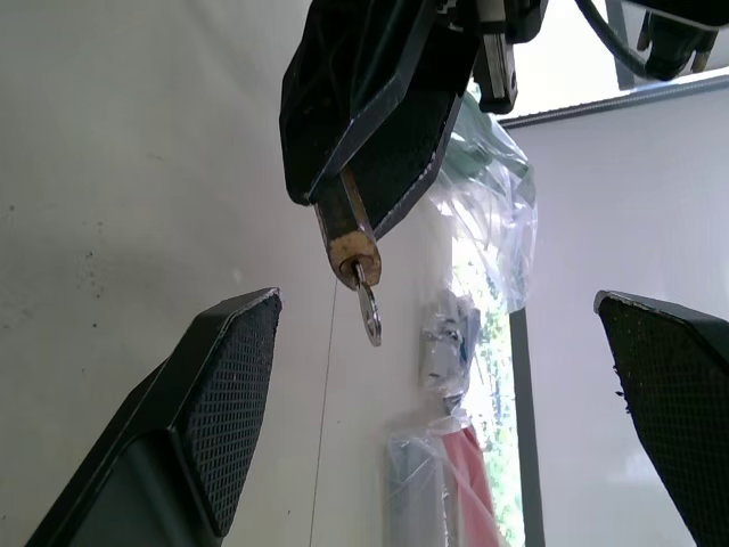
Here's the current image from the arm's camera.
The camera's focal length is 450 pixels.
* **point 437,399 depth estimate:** 511 mm
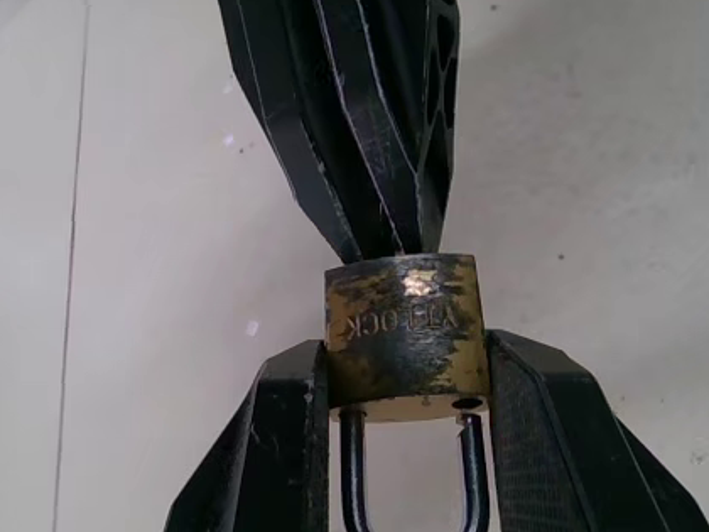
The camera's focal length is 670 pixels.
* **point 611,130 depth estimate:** 169 mm
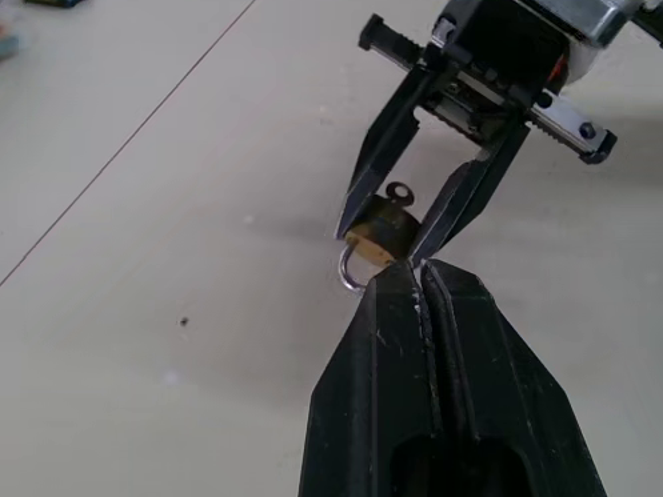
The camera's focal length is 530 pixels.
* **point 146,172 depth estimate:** 295 mm
